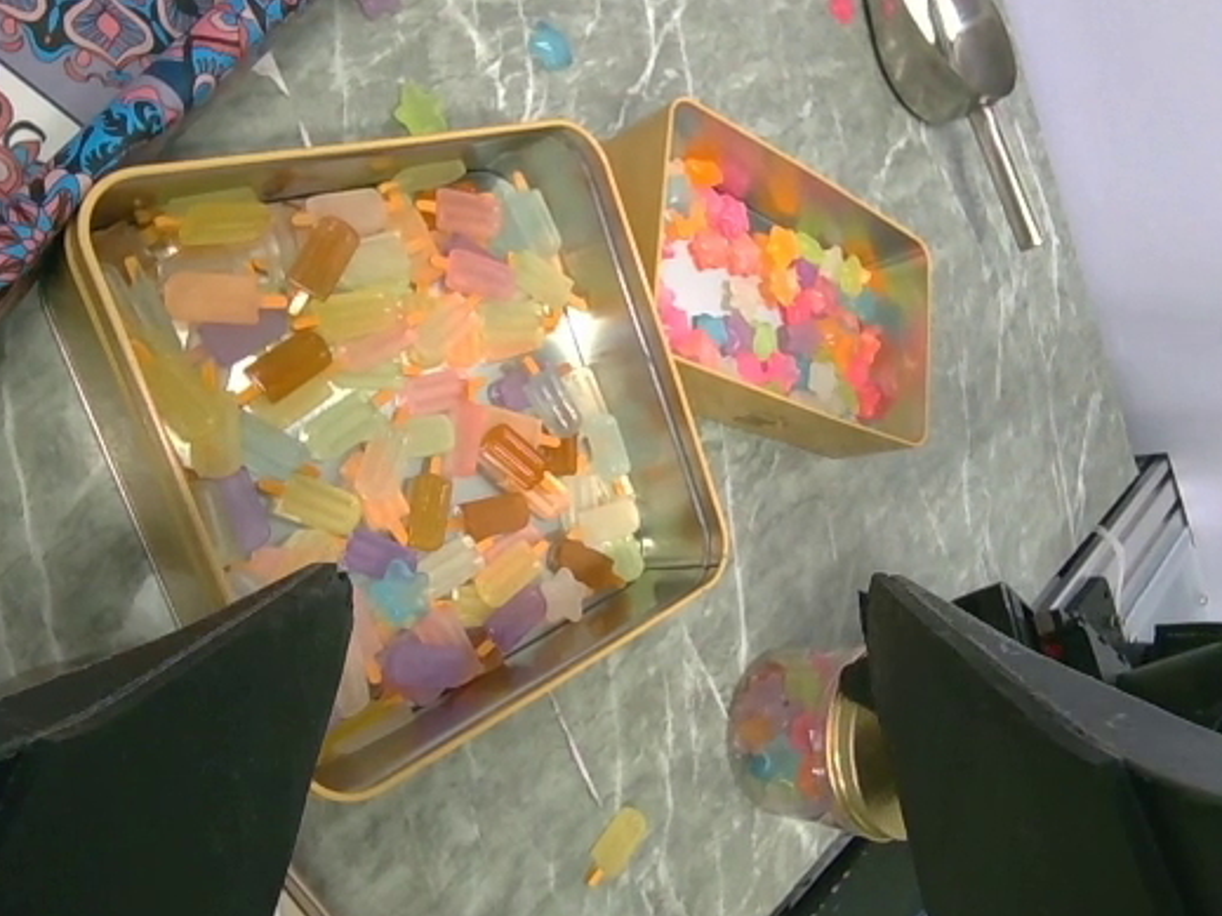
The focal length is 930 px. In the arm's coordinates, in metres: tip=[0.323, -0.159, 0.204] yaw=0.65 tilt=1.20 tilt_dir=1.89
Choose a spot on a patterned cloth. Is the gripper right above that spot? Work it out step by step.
Patterned cloth: at (15, 3)
Where the gripper would land: (241, 621)
Error right in the image ≈ -0.085 m
Error up in the image ≈ 0.176 m
Image right, in the arm's axes = (cos(yaw), sin(yaw)) = (cos(0.65), sin(0.65)) = (0.796, 0.605)
Image up, in the arm's axes = (-sin(yaw), cos(yaw)) = (-0.605, 0.796)
Move = error right × image right + error up × image up = -0.085 × (0.796, 0.605) + 0.176 × (-0.605, 0.796) = (-0.174, 0.089) m
New position = tip + move = (0.323, -0.159) + (-0.174, 0.089) = (0.149, -0.070) m
Length of the move = √((-0.174)² + 0.089²) = 0.195 m
Lined up (within 0.02 m)? 0.195 ≥ 0.02, so no
